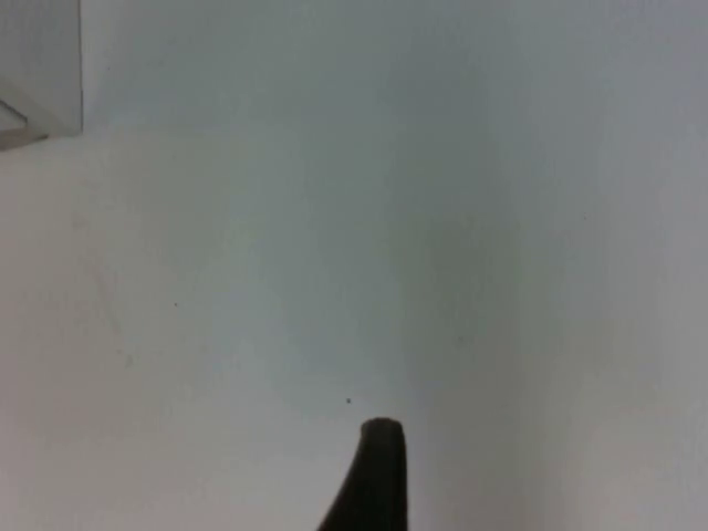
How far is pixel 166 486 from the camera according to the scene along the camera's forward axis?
0.33 m

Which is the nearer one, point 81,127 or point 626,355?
point 626,355

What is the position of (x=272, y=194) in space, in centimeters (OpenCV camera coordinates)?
(-4.2, -4.7, 35.1)

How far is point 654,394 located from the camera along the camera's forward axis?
1.046 feet

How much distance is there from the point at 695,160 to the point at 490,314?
0.13 meters

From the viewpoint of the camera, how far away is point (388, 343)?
0.33m

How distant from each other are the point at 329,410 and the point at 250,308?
65 millimetres

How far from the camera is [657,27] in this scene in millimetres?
348

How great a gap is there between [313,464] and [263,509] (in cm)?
3.2

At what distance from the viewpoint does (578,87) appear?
346 millimetres

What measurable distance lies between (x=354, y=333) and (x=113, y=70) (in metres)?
0.20

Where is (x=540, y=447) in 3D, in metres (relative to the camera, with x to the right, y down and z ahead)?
(0.088, 0.077, 0.319)

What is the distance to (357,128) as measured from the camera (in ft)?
1.16

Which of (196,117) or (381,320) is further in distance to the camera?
(196,117)

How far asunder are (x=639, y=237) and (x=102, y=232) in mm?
272

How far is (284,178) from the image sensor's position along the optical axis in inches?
13.86

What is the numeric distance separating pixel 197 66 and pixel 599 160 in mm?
216

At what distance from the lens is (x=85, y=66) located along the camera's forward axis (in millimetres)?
372

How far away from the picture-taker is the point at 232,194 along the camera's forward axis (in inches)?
13.90

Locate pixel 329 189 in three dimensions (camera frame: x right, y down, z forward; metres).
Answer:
(-0.012, -0.050, 0.349)
